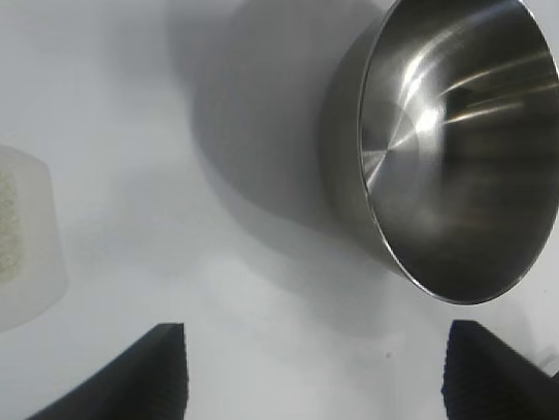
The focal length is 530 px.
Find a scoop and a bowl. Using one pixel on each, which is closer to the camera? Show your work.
Scoop: at (17, 259), depth ≈ 27.8 cm
Bowl: at (460, 144), depth ≈ 42.0 cm
Compare the depths: 27.8 < 42.0
Answer: scoop
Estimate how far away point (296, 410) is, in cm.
39.6
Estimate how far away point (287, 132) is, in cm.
37.4
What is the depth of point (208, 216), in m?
0.341
